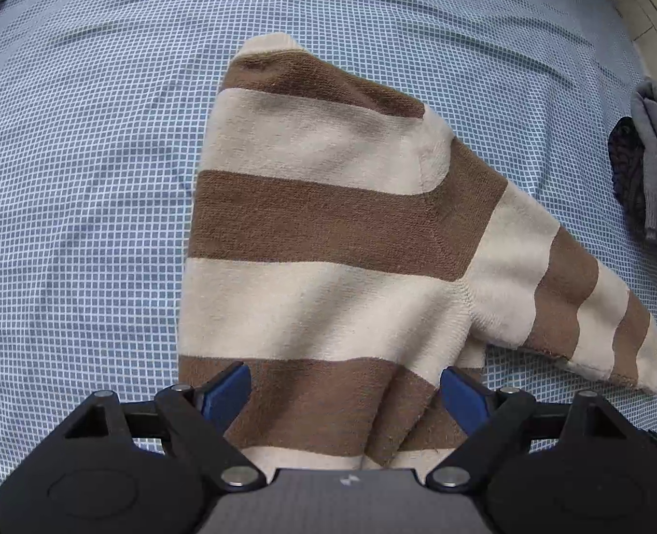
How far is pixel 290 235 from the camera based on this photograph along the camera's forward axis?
10.98 inches

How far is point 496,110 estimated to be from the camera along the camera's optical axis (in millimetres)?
369

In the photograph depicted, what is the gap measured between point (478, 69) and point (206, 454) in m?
0.47

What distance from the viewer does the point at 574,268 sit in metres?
0.34

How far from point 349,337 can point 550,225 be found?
25.5 centimetres

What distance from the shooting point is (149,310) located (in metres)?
0.27

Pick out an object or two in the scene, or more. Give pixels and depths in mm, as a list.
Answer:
- brown-and-cream striped knit sweater (319, 230): 283 mm
- light-blue checked sheet (83, 182): 272 mm

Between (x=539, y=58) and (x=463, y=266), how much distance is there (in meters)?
0.39

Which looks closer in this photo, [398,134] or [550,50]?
[398,134]

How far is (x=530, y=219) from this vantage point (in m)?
0.33

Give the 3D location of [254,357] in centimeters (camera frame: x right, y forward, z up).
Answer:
(-5.5, 25.5, -6.6)

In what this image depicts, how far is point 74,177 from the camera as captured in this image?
0.889 feet

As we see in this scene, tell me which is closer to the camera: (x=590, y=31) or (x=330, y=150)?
(x=330, y=150)

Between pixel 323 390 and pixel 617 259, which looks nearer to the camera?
pixel 323 390

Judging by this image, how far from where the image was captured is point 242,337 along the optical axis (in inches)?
10.17

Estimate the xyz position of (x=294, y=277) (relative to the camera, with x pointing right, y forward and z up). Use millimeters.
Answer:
(-26, 272, -8)

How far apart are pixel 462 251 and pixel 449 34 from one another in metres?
0.29

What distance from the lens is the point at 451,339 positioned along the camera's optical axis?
0.28 m
